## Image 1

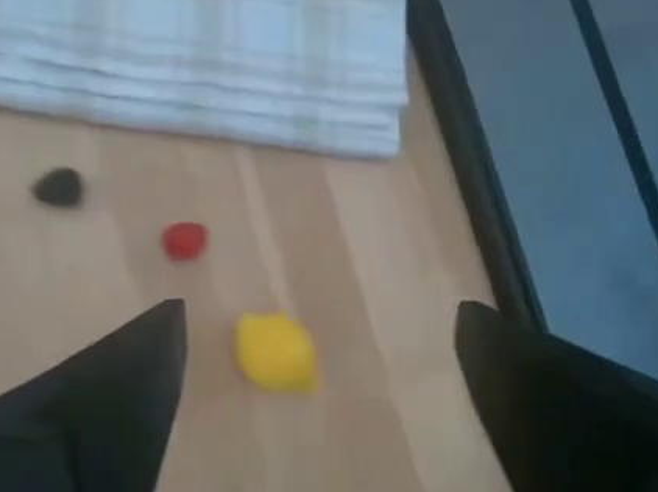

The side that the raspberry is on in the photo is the left.
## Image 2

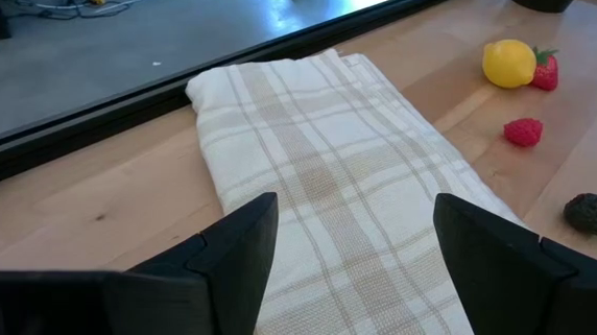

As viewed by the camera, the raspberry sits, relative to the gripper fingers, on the right.
